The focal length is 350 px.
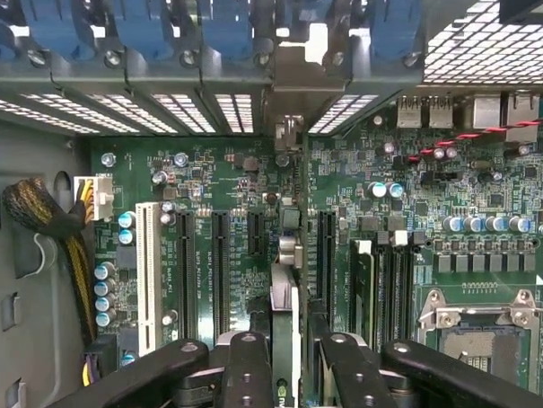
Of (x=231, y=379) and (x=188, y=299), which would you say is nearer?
(x=231, y=379)

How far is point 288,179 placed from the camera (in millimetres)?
208

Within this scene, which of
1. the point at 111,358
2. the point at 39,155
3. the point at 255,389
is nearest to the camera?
the point at 255,389

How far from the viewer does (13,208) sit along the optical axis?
0.14m

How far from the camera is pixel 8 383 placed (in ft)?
0.50

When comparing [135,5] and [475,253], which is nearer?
[135,5]

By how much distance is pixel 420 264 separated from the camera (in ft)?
0.70

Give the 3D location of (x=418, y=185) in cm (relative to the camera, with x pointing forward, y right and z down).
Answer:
(21.1, 8.8, -1.1)

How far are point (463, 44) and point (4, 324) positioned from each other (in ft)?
0.69

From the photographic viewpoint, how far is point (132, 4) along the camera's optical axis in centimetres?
7.9

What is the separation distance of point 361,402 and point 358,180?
0.494ft

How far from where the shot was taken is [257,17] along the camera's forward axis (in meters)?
0.09

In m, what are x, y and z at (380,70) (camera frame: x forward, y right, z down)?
(0.098, 0.030, -0.037)

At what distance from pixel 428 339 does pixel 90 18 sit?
230 millimetres

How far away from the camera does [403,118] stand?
19.3cm

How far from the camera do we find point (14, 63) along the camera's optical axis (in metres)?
0.10

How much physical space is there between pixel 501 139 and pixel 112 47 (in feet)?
0.62

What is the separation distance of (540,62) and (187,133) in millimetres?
164

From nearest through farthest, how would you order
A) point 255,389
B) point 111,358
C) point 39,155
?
point 255,389
point 39,155
point 111,358

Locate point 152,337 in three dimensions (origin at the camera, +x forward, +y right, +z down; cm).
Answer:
(19.7, -6.7, 7.5)

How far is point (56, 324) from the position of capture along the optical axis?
0.18 metres

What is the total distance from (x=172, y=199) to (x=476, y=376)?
16.8 cm

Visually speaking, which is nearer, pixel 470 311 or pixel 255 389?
pixel 255 389
